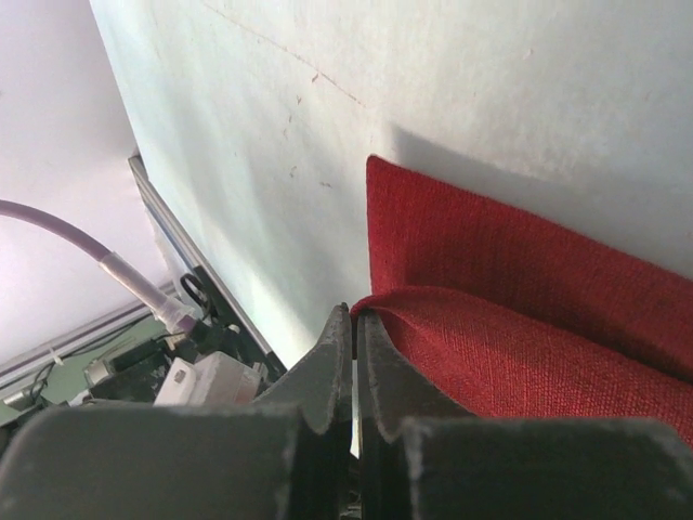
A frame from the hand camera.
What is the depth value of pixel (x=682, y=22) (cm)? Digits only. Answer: 7.7
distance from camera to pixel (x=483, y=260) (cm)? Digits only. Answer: 13.0
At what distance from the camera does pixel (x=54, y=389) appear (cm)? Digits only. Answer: 79.0
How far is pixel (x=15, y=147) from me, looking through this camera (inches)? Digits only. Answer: 21.7
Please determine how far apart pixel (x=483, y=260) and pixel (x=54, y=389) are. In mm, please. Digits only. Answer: 872
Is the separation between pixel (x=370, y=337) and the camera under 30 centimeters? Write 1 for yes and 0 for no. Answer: 1
